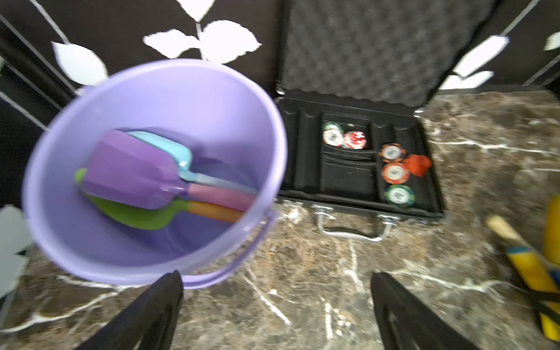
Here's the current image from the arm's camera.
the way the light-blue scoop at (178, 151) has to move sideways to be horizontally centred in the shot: right.
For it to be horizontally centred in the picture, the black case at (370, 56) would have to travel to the left.
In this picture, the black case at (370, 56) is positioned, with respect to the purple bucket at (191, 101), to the right.
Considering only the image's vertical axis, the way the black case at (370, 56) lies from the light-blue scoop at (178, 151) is up.
